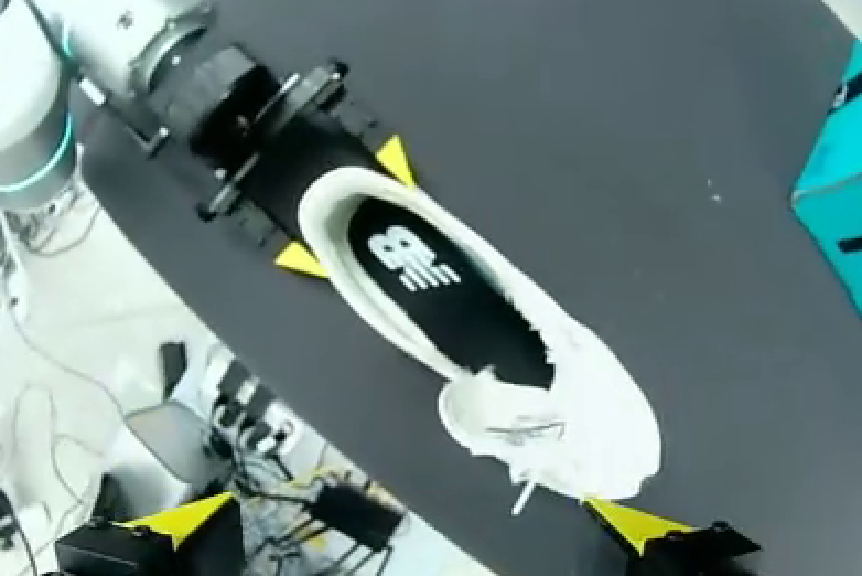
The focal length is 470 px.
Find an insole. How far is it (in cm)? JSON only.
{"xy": [404, 254], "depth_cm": 30.2}
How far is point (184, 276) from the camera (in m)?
0.366
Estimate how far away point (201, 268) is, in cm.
36.3
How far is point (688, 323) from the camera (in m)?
0.317
